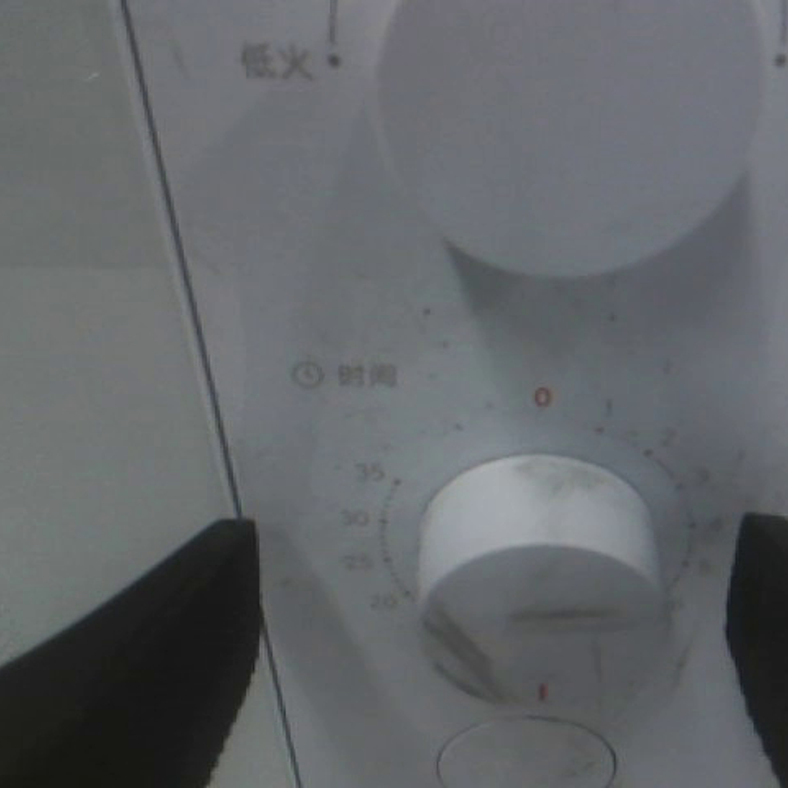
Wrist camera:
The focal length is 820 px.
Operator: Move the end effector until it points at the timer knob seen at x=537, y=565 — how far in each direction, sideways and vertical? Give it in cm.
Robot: right: 0.5, up: 0.7
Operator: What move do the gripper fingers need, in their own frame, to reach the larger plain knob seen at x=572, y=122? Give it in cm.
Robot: right: 0.6, up: 6.6, back: 2.2
